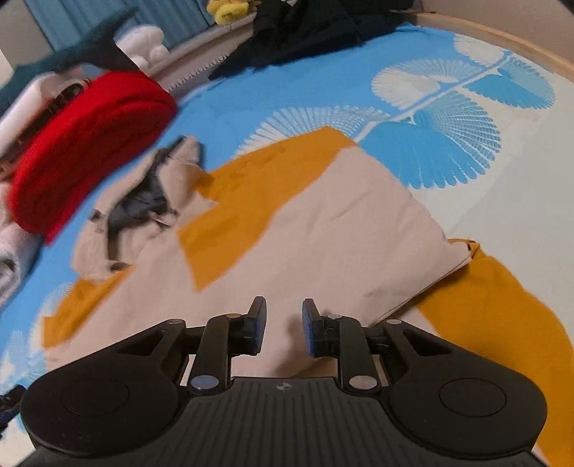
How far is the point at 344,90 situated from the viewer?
0.445m

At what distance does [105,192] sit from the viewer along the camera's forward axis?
17.91 inches

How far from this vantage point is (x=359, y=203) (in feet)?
0.765

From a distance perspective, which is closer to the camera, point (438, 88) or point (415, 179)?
point (415, 179)

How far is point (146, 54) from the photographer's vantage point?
2.788 ft

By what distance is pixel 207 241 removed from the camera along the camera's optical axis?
0.294m

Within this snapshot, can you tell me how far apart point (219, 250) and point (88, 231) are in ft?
0.882

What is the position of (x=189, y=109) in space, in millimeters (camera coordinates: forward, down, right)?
(660, -371, -272)

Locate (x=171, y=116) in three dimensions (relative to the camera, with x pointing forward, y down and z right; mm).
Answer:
(629, -336, -312)

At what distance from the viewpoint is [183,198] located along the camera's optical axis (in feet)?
1.130

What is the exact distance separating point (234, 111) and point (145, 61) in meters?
0.779

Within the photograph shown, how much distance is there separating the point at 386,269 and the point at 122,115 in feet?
2.177

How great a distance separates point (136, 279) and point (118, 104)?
49.2 centimetres

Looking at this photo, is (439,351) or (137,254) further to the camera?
(137,254)

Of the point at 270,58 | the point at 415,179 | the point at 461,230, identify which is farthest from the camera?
the point at 270,58

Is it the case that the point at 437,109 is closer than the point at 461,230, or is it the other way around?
the point at 461,230

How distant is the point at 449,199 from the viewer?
0.246m

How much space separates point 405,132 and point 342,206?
0.596 ft

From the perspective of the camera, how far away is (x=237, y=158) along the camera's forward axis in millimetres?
394

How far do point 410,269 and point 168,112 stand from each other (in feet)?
2.282

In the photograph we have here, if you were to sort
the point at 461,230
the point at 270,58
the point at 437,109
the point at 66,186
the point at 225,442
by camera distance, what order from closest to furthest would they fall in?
the point at 225,442 → the point at 461,230 → the point at 437,109 → the point at 66,186 → the point at 270,58

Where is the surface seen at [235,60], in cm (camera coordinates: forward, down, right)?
(73.8, -59.8, -16.8)

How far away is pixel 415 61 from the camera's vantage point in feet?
1.449
